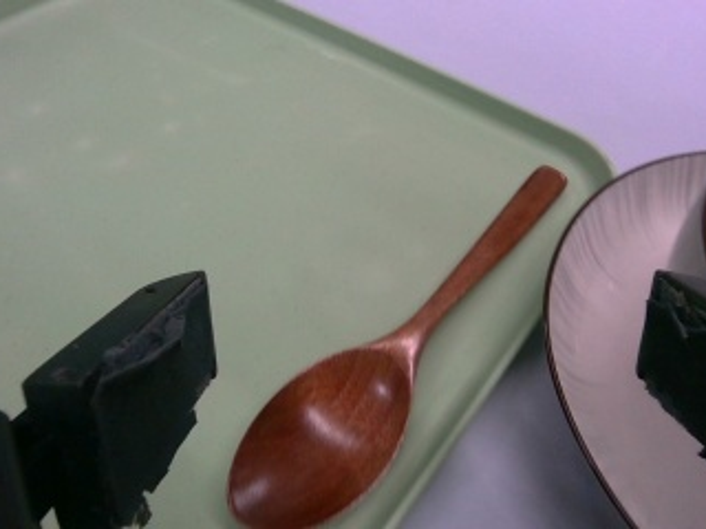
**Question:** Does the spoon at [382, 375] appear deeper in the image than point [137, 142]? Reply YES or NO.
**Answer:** NO

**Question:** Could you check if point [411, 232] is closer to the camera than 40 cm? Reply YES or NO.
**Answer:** YES

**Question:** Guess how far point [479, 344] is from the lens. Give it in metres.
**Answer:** approx. 0.17 m

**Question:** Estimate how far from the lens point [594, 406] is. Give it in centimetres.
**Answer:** approx. 15 cm

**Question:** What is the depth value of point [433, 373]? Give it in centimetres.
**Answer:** approx. 17 cm

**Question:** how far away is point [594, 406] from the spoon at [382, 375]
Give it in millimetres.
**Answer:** approx. 68 mm

